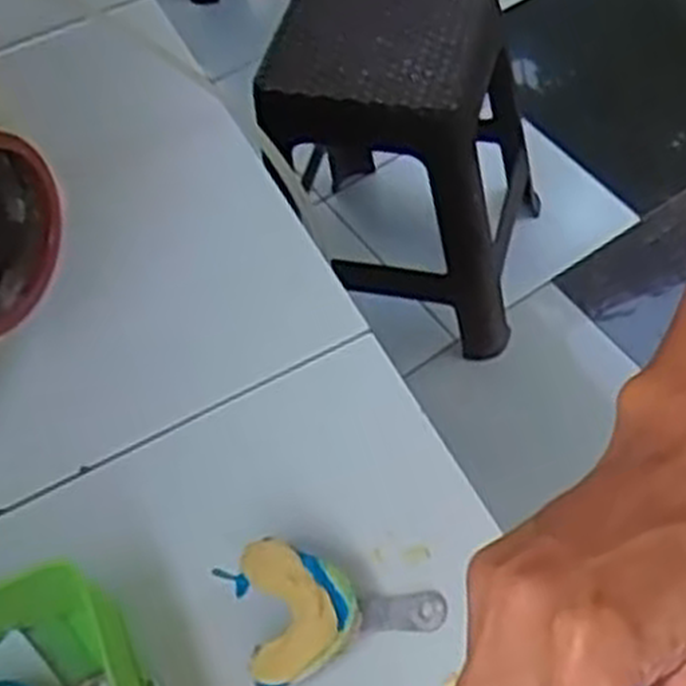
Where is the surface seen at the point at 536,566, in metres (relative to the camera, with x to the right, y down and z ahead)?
(0.053, 0.061, 0.273)

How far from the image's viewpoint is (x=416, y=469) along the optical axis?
24.56 inches

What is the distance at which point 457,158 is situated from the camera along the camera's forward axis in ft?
4.452

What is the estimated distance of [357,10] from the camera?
54.68 inches

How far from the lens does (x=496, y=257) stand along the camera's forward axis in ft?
4.910

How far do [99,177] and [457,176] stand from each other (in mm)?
687

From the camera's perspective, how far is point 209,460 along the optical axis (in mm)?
632

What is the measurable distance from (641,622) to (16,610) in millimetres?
401

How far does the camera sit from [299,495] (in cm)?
62.2

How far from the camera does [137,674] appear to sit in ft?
1.805

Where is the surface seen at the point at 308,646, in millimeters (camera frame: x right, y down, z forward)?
(-16, 157, 531)

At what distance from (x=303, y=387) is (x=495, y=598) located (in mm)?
388

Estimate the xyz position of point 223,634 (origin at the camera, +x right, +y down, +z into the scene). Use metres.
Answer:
(-0.065, 0.163, 0.584)

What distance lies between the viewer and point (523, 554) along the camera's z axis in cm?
27.8

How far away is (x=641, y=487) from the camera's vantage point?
0.290 metres
